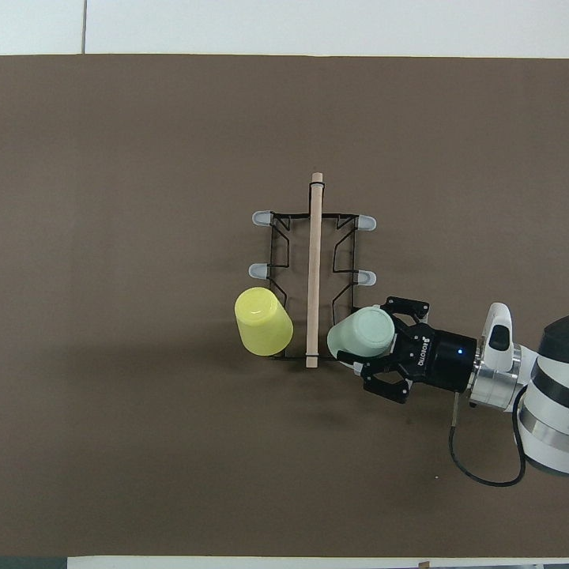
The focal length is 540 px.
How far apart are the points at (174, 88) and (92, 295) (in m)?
0.362
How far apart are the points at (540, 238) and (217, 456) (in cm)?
61.4
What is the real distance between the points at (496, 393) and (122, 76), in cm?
75.6
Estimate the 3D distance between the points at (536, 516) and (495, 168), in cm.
54.3
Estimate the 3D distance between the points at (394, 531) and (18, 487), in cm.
56.9
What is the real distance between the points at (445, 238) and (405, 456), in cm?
34.8
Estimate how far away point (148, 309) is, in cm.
85.3
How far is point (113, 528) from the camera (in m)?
0.815
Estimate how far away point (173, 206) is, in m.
0.876
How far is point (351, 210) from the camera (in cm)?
86.5
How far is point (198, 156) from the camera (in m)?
0.886
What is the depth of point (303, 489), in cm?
82.1
